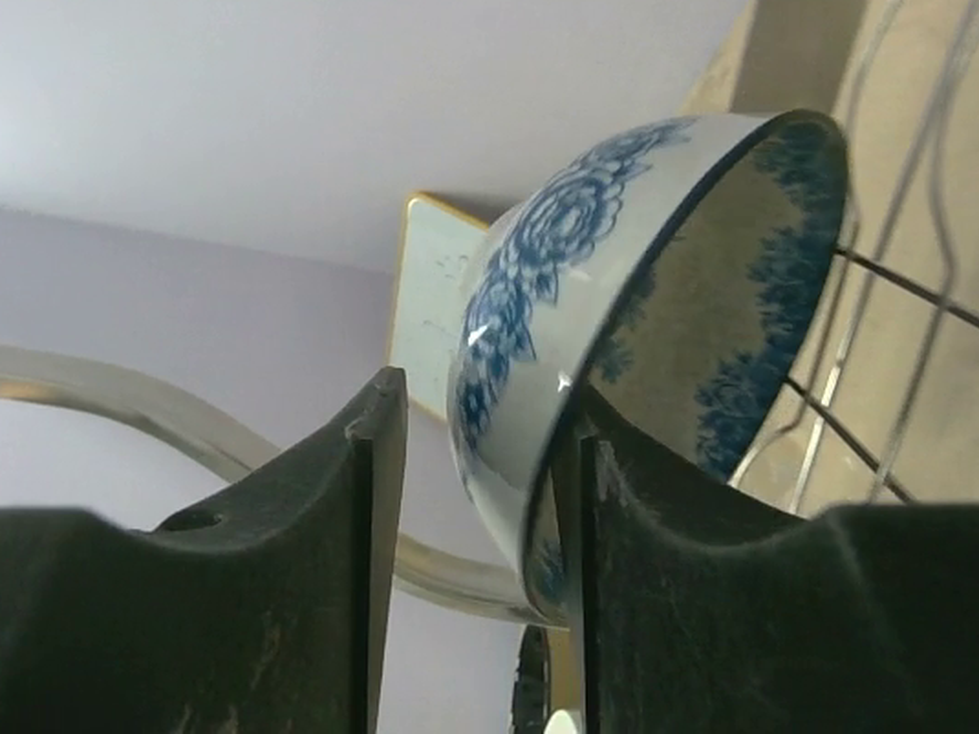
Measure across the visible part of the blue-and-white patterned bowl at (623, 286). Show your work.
Real size ~ 10.4 cm
Opposite edges: (461, 473), (846, 158)
Size in the image = sqrt((846 - 461)**2 + (473 - 158)**2) = 497 px
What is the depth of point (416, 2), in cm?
47.8
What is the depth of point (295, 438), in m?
0.90
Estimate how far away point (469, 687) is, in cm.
82.8
